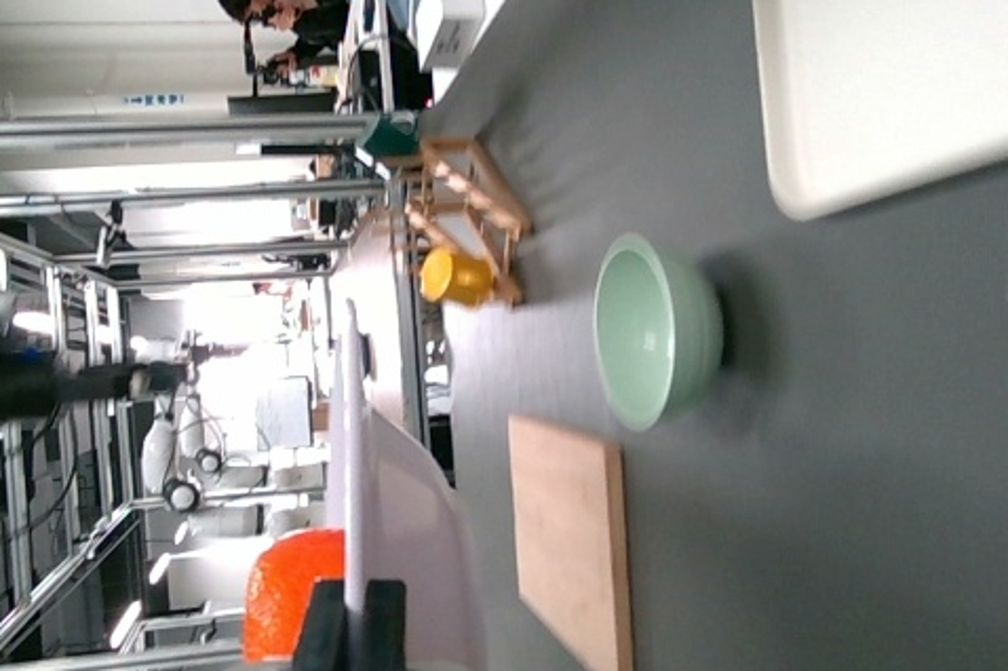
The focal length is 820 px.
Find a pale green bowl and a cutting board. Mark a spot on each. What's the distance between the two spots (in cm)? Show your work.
Pale green bowl: at (640, 326), depth ≈ 63.2 cm
Cutting board: at (566, 469), depth ≈ 86.4 cm
Difference in the image plane ≈ 14.5 cm
Depth difference = 86.4 - 63.2 = 23.2 cm
Distance = √(difference in the image plane² + depth difference²) = √(14.5² + 23.2²) = 27.4 cm
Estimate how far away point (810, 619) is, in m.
0.491
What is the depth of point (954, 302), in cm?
37.2
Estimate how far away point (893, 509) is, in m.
0.417
